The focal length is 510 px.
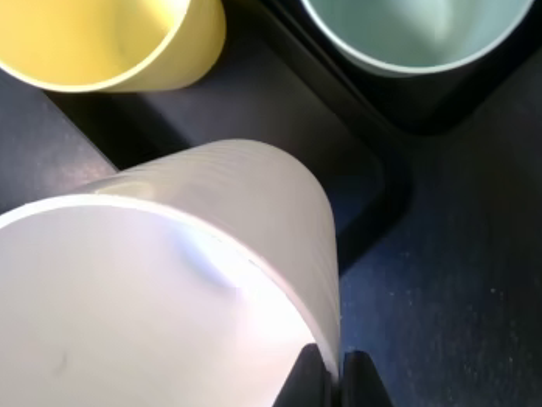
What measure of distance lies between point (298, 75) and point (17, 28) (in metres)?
0.12

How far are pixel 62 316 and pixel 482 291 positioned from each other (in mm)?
203

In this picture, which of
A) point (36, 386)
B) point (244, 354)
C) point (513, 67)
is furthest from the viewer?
point (513, 67)

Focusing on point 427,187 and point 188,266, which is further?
point 427,187

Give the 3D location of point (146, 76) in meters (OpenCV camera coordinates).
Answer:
(-0.041, -0.043, 0.178)

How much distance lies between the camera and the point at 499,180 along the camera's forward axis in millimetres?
241

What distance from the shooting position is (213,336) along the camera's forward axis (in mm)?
152

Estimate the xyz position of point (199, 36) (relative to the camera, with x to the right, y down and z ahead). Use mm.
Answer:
(-25, -61, 190)

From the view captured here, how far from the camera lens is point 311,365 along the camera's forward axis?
8.4cm

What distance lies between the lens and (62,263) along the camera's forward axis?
0.12 m

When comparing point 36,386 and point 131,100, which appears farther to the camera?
point 131,100

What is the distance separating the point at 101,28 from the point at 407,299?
0.634ft

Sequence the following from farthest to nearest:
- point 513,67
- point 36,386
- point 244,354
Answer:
point 513,67, point 244,354, point 36,386

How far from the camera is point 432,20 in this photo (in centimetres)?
23.1

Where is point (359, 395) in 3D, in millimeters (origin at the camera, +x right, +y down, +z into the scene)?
(13, 28, 73)

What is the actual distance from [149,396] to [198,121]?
158mm

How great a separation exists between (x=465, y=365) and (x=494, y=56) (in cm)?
15.9

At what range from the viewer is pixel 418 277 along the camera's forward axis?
0.833 feet

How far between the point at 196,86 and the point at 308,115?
0.06m

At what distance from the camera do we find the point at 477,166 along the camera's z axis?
24.2 cm

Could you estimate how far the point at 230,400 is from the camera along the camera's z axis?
0.433ft

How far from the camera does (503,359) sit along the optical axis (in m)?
0.25

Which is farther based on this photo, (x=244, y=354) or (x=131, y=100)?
(x=131, y=100)
